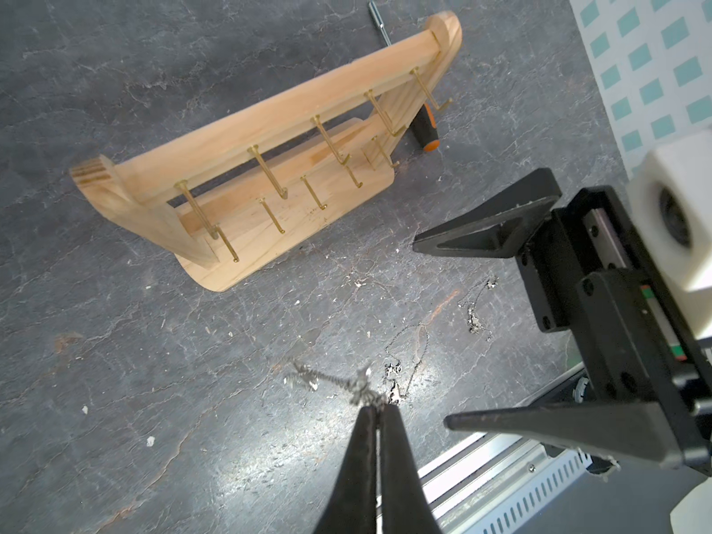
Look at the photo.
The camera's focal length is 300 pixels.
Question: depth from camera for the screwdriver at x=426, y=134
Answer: 36.7 centimetres

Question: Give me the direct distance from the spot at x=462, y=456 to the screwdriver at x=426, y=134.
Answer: 37.8 centimetres

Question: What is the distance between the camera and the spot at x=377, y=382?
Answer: 34.6 centimetres

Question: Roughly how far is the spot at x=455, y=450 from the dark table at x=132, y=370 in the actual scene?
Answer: 35.6 centimetres

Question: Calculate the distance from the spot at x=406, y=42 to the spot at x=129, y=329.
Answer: 32.5 centimetres

